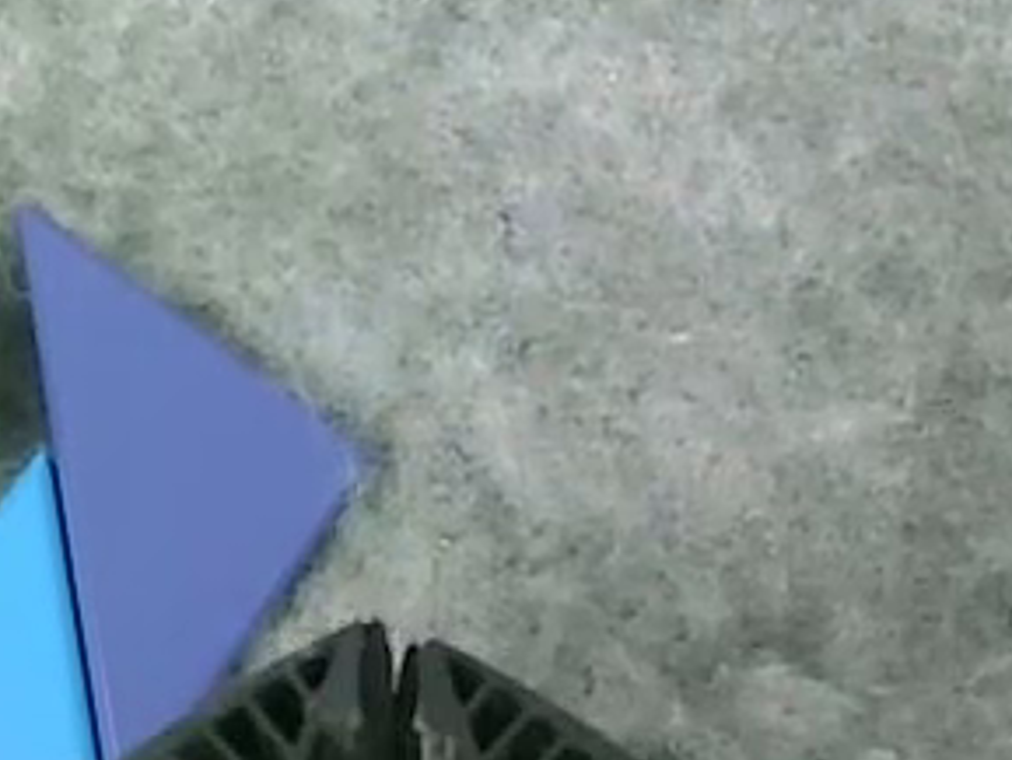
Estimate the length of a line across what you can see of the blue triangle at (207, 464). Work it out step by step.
Physical size: about 3.0 cm
Edges: (61, 487), (345, 444)
Apparent size = sqrt((345 - 61)^2 + (487 - 444)^2) = 287 px
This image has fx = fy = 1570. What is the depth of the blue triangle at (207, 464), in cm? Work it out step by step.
Depth = focal length * physical size / apparent size = 1570 * 3.0 / 287 = 16.4 cm
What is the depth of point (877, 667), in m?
0.186
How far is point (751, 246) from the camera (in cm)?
19.8
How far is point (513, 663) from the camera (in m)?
0.179
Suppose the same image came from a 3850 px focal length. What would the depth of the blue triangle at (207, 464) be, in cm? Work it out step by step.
Depth = focal length * physical size / apparent size = 3850 * 3.0 / 287 = 40.2 cm
